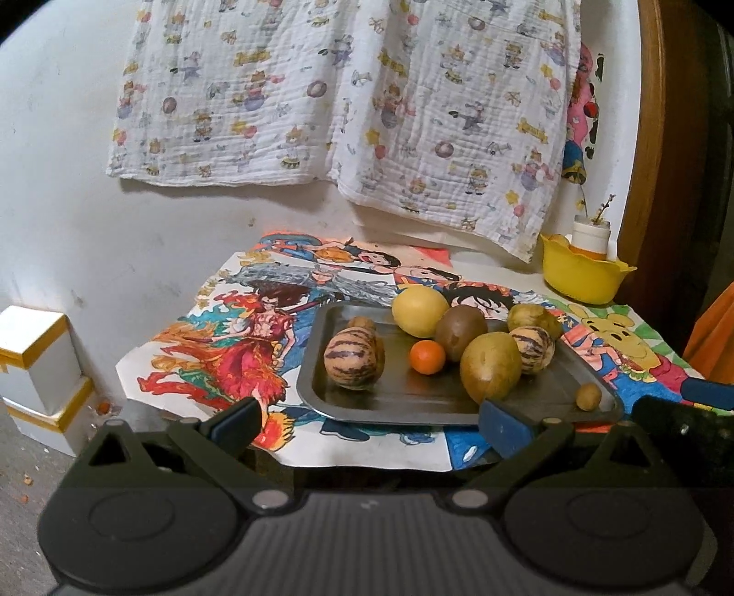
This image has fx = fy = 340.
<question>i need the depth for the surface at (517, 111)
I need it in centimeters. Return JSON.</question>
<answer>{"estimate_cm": 53.7}</answer>
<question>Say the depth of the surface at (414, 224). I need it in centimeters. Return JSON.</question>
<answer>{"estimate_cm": 65.5}</answer>
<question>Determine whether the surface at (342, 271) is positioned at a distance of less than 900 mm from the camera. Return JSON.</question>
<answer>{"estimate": true}</answer>
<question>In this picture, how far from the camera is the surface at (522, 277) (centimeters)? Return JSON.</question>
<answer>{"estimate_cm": 67.4}</answer>
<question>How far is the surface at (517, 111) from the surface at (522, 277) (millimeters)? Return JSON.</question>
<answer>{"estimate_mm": 353}</answer>
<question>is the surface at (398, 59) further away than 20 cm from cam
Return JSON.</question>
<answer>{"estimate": true}</answer>
